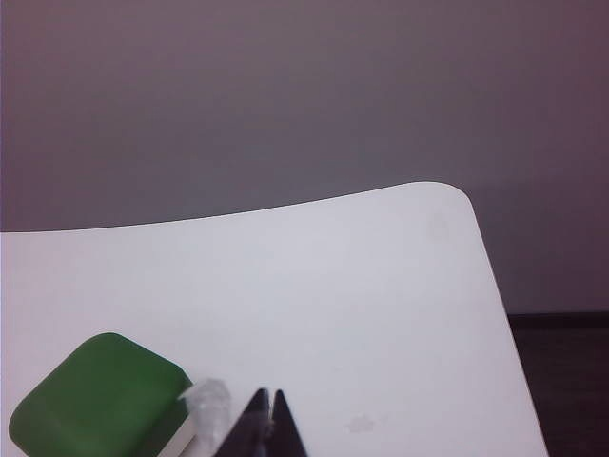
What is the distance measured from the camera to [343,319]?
35.3cm

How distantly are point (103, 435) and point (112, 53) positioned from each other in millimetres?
670

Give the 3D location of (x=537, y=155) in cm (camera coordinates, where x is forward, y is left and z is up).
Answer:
(76.3, -39.8, 12.5)

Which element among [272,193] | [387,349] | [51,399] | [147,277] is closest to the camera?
[51,399]

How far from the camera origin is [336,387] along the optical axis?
12.13 inches

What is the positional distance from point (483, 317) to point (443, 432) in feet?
0.314

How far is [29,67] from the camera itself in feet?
2.524

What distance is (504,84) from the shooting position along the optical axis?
689mm

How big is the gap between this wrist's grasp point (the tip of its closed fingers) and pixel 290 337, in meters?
0.258

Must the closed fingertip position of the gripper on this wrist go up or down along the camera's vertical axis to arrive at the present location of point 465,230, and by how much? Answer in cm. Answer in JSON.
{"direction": "up", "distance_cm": 3.4}

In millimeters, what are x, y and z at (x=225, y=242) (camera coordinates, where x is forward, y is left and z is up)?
(463, 90, -16)

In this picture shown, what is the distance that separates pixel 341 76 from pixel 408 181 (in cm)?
24.2

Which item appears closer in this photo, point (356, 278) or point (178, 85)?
point (356, 278)

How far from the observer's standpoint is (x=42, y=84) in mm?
789

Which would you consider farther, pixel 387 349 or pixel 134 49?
pixel 134 49

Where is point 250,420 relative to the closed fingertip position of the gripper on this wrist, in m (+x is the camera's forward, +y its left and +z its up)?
(-0.012, 0.003, 0.000)

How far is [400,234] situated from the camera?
16.47 inches

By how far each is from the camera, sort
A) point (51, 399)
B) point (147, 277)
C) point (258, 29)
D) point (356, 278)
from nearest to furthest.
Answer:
point (51, 399), point (356, 278), point (147, 277), point (258, 29)

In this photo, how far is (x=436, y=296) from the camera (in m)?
0.352

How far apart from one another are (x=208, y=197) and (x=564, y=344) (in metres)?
0.965

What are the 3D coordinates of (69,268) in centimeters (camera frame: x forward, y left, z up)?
(48.1, 26.5, -4.5)

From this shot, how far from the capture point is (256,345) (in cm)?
35.0

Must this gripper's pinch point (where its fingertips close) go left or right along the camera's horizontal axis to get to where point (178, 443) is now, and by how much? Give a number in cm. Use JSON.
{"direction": "left", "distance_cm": 8.1}

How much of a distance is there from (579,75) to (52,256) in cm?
77.6

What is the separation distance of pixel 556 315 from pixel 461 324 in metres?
0.930

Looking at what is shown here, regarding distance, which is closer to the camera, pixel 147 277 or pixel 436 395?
pixel 436 395

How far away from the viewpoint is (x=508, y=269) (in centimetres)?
96.8
